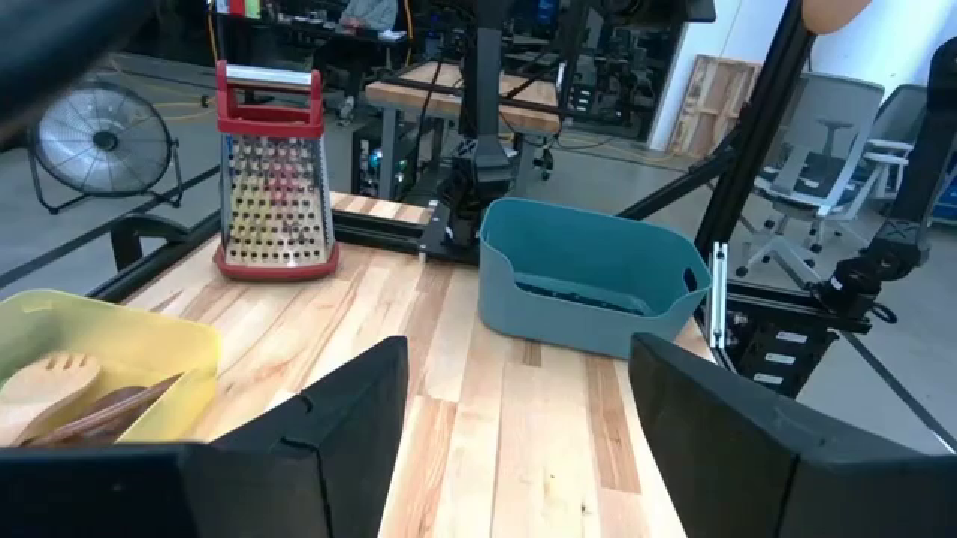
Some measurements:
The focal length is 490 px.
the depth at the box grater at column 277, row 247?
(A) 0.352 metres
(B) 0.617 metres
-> (B) 0.617 metres
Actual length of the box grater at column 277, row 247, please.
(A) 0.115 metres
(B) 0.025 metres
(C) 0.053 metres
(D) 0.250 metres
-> (D) 0.250 metres
